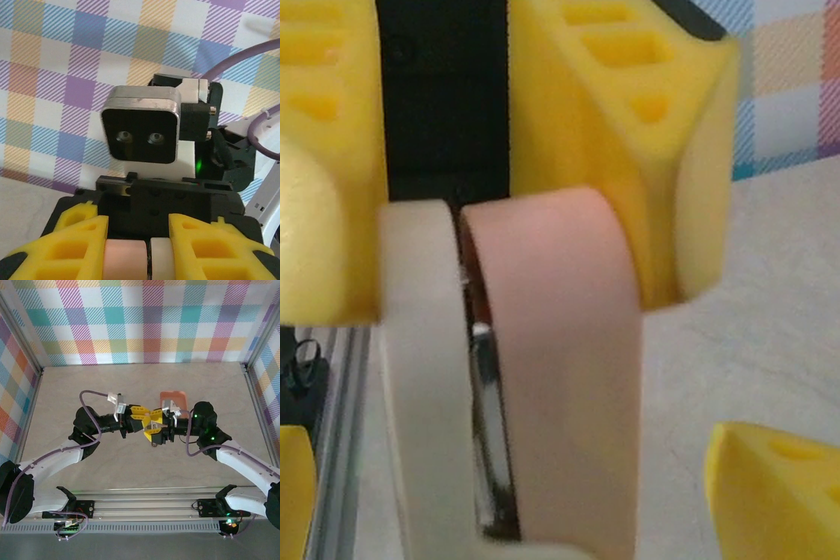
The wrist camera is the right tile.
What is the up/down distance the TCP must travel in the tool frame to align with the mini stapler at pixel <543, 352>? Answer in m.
0.038 m up
